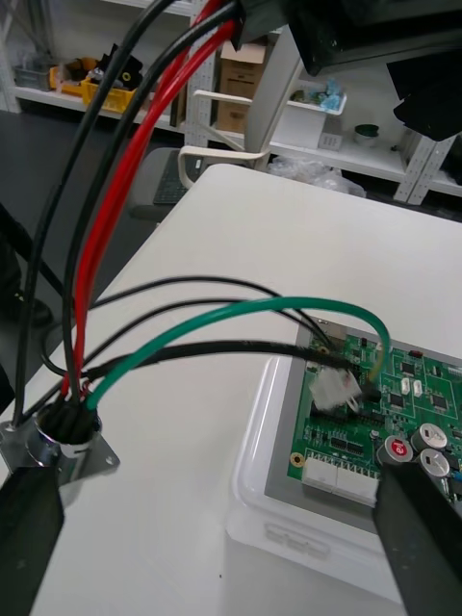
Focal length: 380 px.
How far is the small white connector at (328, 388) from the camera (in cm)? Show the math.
Real span: about 4.0 cm
Opposite edges: (309, 388), (361, 390)
Span in the image = sqrt((361 - 309)^2 + (390 - 388)^2) = 52 px
Distance = focal length * real span / span in the image = 380 * 4.0 / 52 = 29.2 cm
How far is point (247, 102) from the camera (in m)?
1.440
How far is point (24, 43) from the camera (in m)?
2.707
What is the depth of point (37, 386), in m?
0.424
